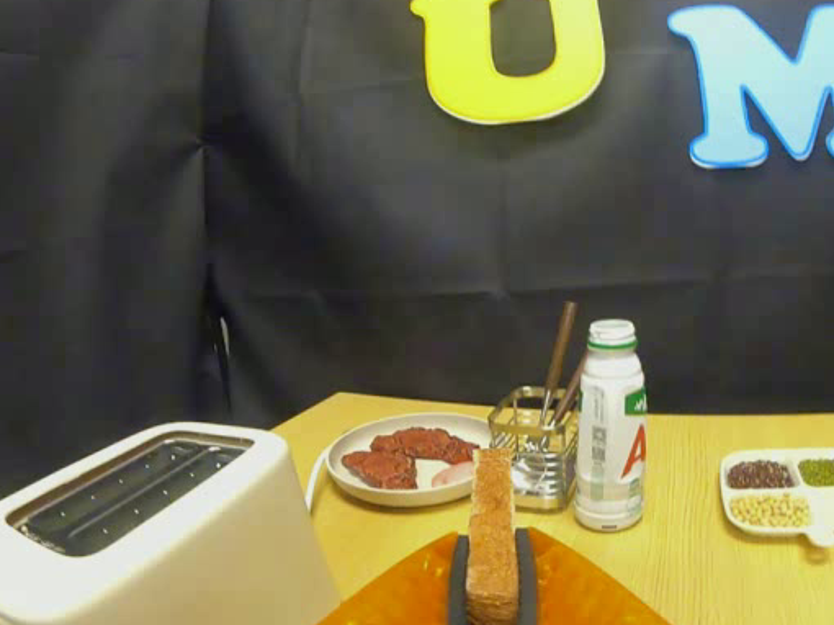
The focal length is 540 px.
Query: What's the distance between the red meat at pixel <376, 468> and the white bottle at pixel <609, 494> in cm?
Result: My estimate is 25.3 cm.
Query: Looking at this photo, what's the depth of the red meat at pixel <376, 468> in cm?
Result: Approximately 54.6 cm.
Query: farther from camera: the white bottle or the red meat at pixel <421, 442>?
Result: Farther: the red meat
